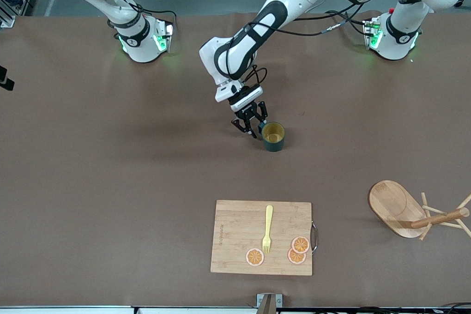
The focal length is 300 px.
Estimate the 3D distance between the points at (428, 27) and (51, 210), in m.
1.67
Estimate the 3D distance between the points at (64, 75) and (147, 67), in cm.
34.6
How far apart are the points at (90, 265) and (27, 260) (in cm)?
21.3
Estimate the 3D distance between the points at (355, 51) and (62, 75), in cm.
124.0
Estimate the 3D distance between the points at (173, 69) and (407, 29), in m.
0.93
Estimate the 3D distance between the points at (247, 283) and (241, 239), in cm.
13.9
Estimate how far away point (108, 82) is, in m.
1.26
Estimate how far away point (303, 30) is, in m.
1.33
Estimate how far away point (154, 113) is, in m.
1.21
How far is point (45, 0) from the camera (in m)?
2.49
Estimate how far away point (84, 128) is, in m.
1.19
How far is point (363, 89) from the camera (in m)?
1.23
